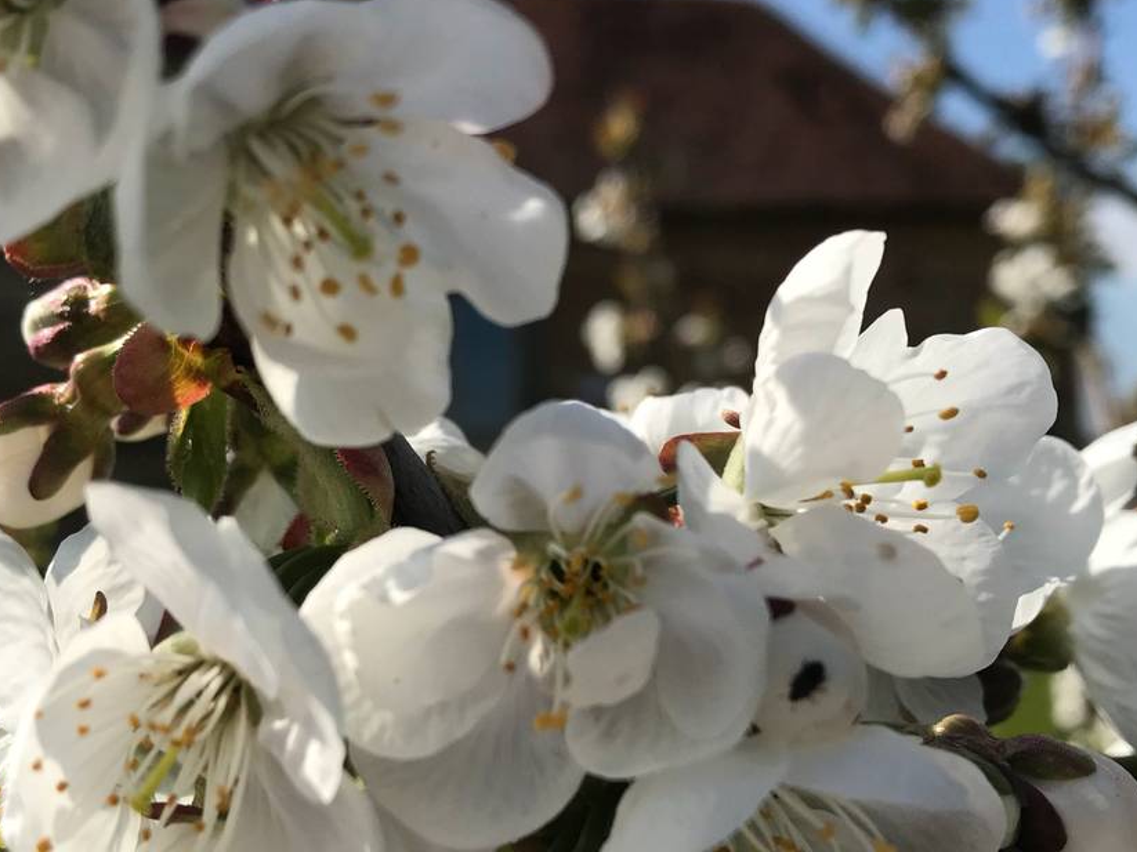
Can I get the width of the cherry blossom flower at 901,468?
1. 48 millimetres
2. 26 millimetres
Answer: 2
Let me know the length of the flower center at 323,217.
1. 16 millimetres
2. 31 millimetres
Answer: 1
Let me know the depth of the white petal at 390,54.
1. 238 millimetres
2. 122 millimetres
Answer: 2
